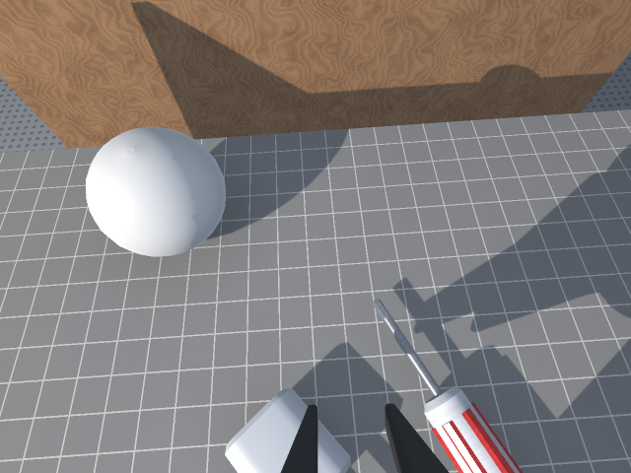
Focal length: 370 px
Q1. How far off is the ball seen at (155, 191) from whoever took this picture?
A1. 6 in

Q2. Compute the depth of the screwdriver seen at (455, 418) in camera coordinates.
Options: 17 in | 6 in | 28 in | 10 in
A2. 6 in

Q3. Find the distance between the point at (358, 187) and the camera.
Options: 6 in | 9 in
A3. 9 in

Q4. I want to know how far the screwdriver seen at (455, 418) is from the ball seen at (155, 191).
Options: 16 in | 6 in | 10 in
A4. 6 in

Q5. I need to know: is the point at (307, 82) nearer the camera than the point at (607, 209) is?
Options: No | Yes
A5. No

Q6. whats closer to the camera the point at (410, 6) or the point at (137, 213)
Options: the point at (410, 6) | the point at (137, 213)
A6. the point at (137, 213)

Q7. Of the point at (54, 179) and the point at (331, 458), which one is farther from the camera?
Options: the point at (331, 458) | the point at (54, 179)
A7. the point at (54, 179)

